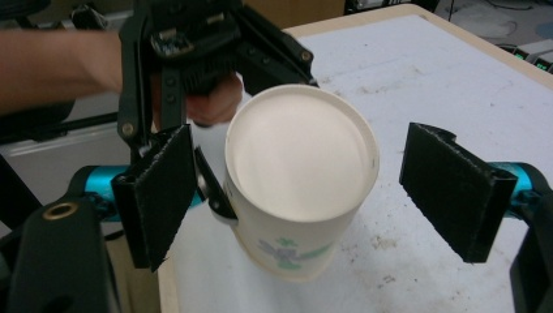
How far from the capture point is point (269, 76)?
16.1 cm

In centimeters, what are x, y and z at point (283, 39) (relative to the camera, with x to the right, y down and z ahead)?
(0.4, -6.8, 16.5)

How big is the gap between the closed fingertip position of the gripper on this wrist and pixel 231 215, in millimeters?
42

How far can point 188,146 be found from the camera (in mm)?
96

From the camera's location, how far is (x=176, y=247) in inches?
10.00

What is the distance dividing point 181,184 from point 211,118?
118 millimetres

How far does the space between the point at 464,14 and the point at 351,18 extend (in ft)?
6.938

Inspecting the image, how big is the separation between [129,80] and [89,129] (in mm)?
1463

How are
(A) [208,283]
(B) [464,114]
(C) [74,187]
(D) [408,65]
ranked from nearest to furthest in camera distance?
(C) [74,187] → (A) [208,283] → (B) [464,114] → (D) [408,65]

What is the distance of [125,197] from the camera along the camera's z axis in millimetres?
67

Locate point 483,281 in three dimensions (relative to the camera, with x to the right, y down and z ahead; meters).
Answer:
(0.162, 0.098, 0.221)

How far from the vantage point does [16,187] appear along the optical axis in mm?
392

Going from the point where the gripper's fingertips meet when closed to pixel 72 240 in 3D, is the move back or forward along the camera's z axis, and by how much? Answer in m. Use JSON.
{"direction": "back", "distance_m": 0.056}

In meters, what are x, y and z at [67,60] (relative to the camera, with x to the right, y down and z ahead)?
(-0.182, -0.083, 0.244)

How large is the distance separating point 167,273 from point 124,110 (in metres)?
0.161

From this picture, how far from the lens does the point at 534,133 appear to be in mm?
324

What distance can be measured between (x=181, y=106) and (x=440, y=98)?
358mm

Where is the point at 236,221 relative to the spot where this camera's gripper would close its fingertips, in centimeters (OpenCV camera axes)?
(-2.8, 2.4, 2.2)

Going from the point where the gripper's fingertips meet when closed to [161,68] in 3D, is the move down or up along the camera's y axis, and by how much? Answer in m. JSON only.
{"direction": "up", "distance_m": 0.057}

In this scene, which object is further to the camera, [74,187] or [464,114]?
[464,114]

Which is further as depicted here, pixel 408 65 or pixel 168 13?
pixel 408 65

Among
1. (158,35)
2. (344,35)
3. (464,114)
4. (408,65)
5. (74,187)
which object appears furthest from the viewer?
(344,35)

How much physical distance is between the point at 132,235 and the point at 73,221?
0.044 ft

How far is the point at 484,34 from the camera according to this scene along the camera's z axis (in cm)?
187.4

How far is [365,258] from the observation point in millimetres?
238

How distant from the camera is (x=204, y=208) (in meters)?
0.280

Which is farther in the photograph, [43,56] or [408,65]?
[408,65]
